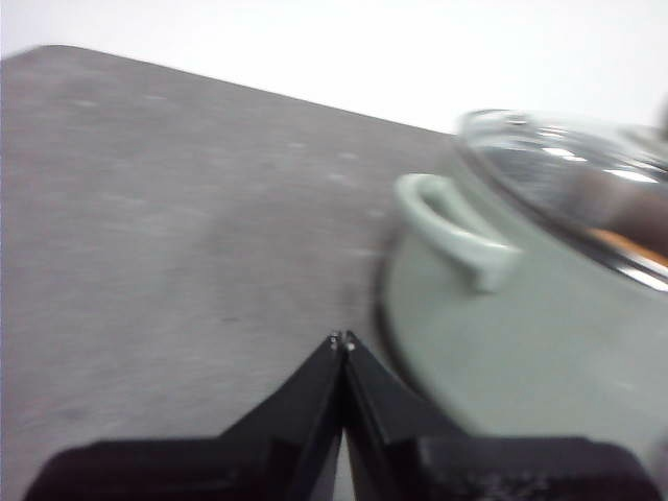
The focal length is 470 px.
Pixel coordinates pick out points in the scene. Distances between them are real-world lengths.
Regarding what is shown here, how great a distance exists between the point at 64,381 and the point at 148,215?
16.7cm

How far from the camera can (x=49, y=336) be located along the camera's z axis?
26.1 cm

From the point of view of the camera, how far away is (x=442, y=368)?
0.26 meters

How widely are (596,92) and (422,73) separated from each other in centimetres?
29.3

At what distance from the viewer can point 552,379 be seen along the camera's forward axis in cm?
21.0

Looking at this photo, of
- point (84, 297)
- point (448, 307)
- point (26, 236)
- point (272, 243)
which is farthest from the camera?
point (272, 243)

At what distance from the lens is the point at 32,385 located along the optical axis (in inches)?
9.26

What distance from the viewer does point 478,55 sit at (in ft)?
2.42

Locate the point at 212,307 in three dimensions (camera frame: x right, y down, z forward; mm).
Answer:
(-84, 37, 310)

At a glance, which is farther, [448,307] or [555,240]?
[448,307]

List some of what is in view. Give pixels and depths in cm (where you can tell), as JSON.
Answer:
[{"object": "side handle", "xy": [454, 235], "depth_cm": 21.2}, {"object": "potato", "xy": [631, 245]}]

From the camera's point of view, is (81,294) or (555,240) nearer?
(555,240)

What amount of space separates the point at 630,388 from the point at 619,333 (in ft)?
0.08

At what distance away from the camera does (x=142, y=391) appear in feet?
0.81

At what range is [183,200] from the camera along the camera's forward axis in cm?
40.9

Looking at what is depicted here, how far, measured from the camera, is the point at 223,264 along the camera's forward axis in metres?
0.35

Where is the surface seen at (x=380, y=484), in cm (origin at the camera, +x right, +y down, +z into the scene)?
(0.6, 3.8, 7.7)

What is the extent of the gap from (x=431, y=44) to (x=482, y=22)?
0.08 meters
